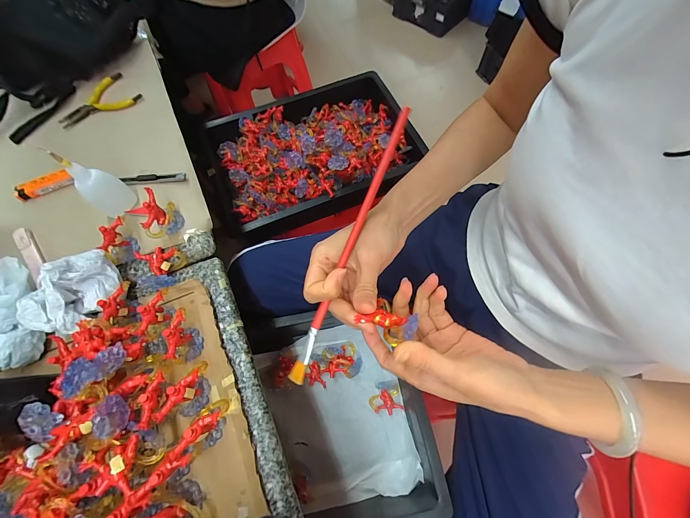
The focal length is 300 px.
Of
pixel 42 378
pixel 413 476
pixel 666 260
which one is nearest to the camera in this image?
pixel 666 260

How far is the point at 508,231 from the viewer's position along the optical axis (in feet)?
0.986

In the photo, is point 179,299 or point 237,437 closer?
point 237,437

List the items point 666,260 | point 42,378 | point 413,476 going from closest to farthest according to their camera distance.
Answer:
point 666,260
point 42,378
point 413,476

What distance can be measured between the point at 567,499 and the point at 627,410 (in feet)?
0.891

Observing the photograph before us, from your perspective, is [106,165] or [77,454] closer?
[77,454]

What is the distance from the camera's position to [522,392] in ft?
0.722

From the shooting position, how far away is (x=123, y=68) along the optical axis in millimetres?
535

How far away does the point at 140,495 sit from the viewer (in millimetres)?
247

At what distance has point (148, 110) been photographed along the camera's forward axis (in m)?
0.497

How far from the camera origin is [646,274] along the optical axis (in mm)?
190

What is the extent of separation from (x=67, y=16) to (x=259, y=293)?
59.4cm

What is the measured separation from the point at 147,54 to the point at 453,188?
595 millimetres

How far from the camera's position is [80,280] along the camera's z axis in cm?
31.7

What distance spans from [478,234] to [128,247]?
45.7 cm

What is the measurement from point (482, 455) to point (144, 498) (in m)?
0.428

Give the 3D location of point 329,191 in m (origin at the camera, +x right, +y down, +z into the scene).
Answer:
(-0.031, -0.136, 0.600)

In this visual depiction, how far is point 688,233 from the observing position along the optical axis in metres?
0.169

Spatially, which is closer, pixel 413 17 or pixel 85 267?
pixel 85 267

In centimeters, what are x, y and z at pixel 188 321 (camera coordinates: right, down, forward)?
(-17.9, 7.2, 34.3)

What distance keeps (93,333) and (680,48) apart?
467 mm

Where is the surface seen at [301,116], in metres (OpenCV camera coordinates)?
(-0.110, -0.358, 0.755)

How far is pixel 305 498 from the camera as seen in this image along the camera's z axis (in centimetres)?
47.0
